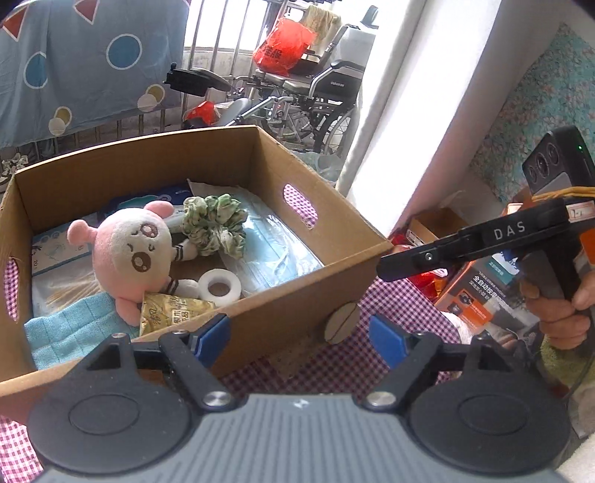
Please report the distance between the lens and point 520,172.
(A) 4.5 inches
(B) 40.1 inches
(C) 9.4 inches
(D) 19.4 inches
(B)
Which of point 328,81 and point 133,188 is at the greater distance from the camera?
(A) point 133,188
(B) point 328,81
(B)
What distance is point 527,148 from the camera at?
(A) 124.9 inches
(B) 37.3 inches
(C) 68.2 inches
(B)
Tell me the distance between the camera and point 470,175.
(A) 195.6 inches
(B) 97.3 inches
(C) 393.1 inches
(D) 48.4 inches
(D)
Would you say point 246,172 sits under 10 inches away from the camera?
(A) No
(B) Yes
(A)
Point 94,113 is less than 100 inches from camera, true?
(A) Yes
(B) No
(A)
